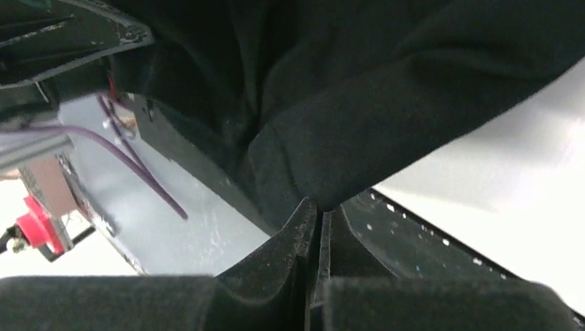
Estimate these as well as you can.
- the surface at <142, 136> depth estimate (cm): 51
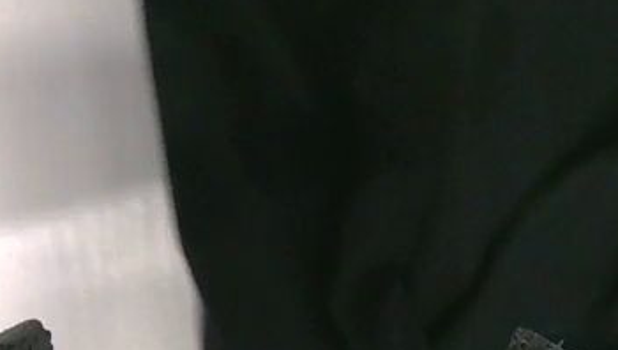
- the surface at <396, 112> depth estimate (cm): 22
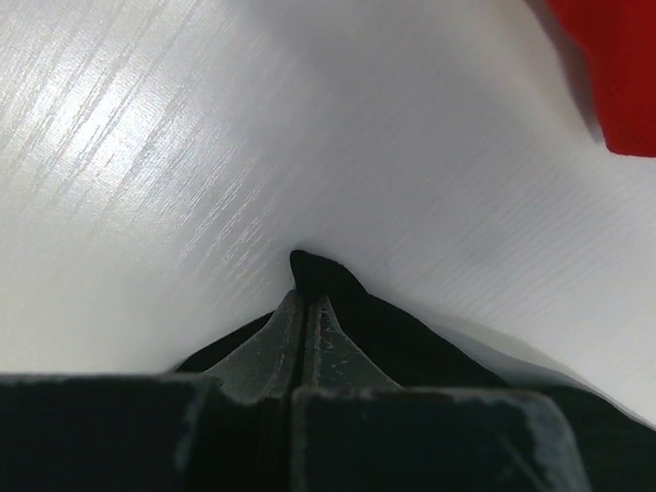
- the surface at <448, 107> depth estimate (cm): 12
